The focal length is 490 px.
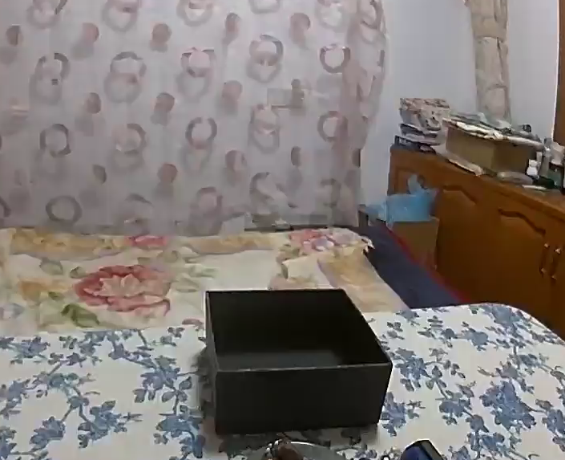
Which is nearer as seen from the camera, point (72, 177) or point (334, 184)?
point (72, 177)

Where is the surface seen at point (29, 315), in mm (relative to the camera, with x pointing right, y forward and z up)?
(-567, 993, -182)

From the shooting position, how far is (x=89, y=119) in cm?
200.5

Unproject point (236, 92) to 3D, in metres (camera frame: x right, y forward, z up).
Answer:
(-0.190, 2.179, 0.625)

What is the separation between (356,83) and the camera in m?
2.30

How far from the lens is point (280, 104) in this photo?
2.25m

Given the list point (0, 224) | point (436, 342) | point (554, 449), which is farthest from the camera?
point (0, 224)

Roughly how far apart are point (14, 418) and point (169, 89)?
194.9 cm

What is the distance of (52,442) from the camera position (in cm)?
29.8

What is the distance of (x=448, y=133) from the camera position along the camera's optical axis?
2.07 metres

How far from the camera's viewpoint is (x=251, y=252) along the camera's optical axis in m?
1.48

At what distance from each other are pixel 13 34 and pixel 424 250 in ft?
6.55

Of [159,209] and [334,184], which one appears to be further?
[334,184]

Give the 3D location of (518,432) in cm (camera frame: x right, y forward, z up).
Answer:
(20.3, 35.2, -15.5)

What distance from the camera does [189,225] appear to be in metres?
2.29

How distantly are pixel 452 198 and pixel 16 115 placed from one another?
189.6 cm

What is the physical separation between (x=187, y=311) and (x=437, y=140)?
156.8 centimetres

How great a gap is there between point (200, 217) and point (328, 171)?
653 millimetres

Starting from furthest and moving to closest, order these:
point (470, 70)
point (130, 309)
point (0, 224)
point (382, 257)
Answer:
point (470, 70) > point (0, 224) > point (382, 257) > point (130, 309)

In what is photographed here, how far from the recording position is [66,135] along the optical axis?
6.519 feet

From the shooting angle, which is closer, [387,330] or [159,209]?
[387,330]

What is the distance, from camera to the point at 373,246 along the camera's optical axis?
5.241 ft

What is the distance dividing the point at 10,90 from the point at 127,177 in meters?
0.67
